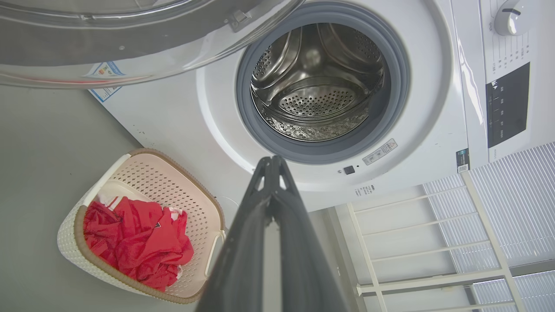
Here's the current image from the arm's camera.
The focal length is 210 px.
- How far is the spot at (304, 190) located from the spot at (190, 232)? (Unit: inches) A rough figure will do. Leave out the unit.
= 13
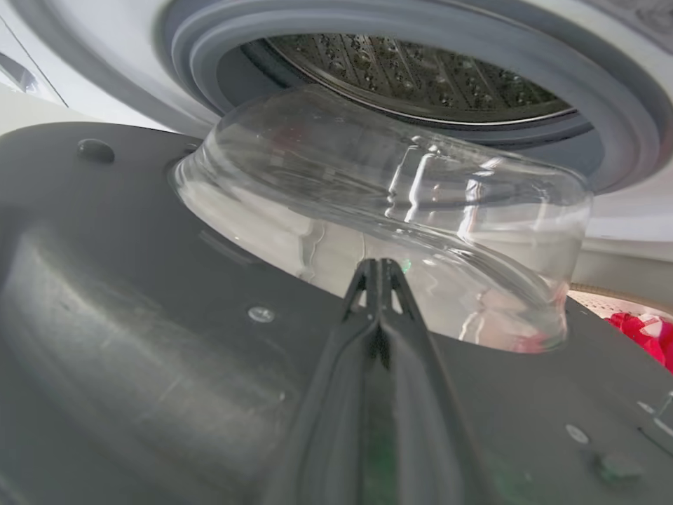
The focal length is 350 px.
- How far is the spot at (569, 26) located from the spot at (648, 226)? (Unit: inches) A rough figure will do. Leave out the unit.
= 11
